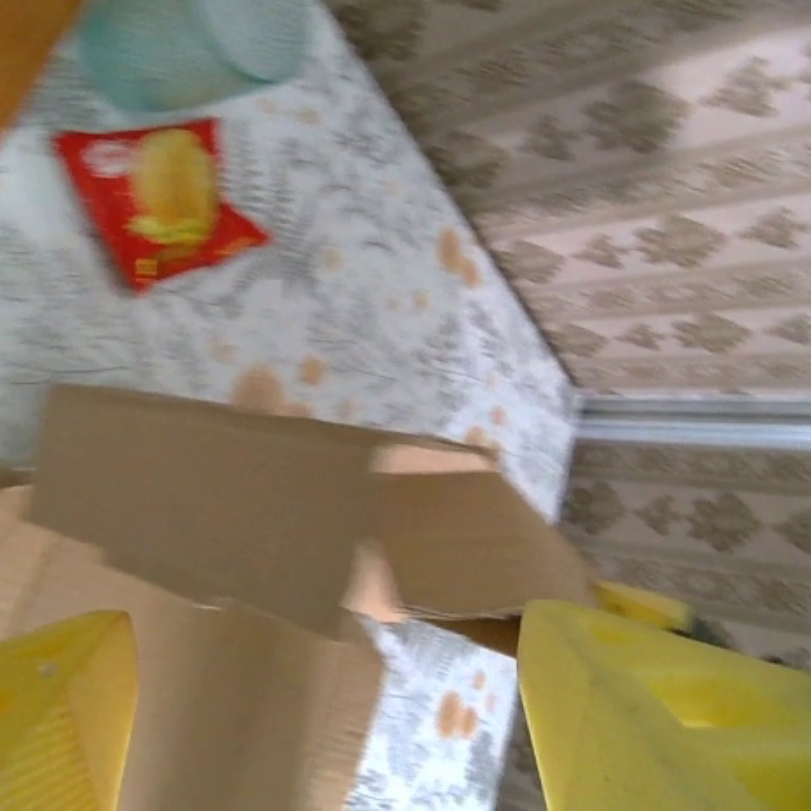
Which is closer to your fingertips, the plain brown corrugated cardboard box at (224, 524) or the red printed snack packet at (145, 184)? -> plain brown corrugated cardboard box
